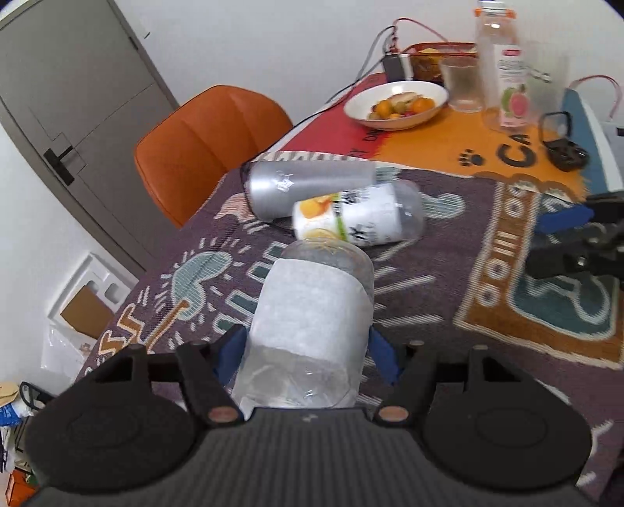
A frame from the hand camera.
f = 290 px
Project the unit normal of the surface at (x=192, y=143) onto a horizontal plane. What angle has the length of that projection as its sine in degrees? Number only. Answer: 71
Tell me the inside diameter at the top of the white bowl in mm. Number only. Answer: 183
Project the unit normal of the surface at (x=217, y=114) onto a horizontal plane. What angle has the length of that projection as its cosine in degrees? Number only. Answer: 27
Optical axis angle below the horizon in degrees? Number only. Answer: 45
